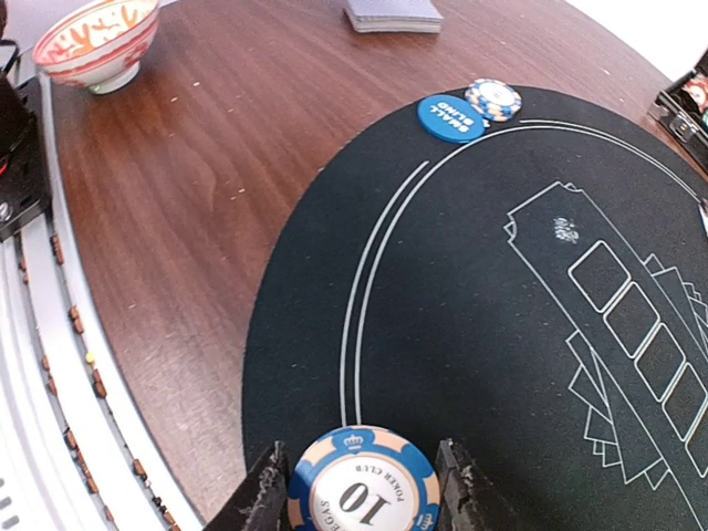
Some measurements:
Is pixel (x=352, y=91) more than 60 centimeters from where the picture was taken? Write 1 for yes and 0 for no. 0
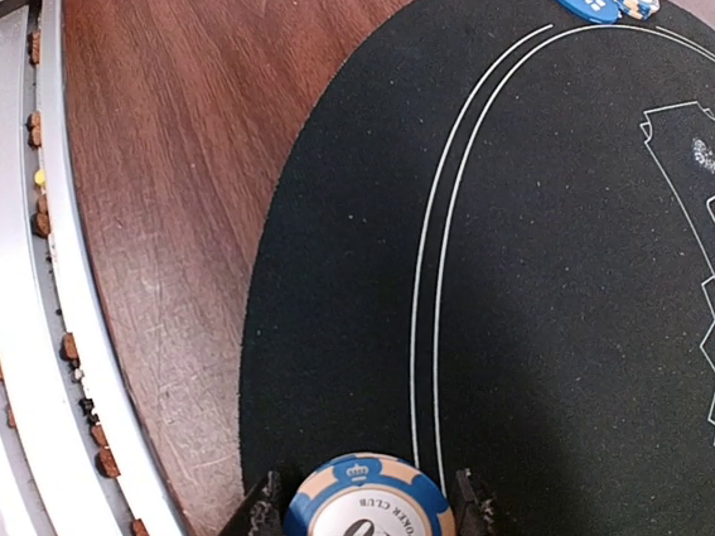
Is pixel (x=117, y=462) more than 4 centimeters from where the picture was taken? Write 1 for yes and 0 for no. 1
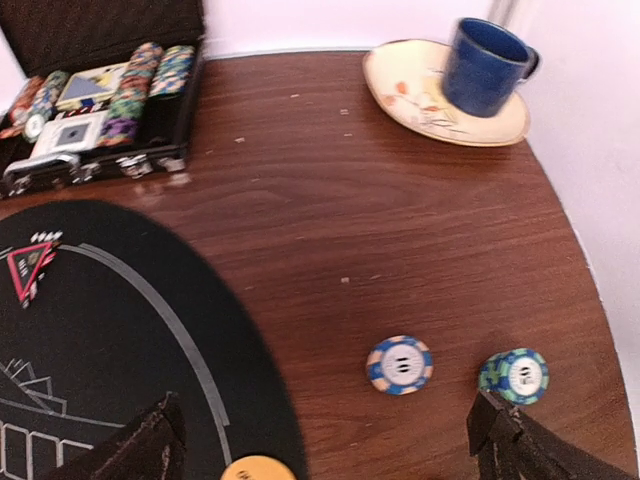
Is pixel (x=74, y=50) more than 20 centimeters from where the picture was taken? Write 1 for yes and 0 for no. 1
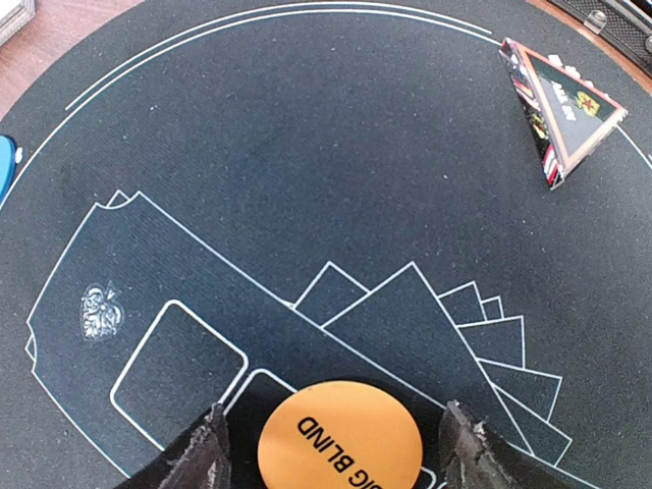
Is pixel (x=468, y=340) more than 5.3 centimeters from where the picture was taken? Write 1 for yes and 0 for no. 1
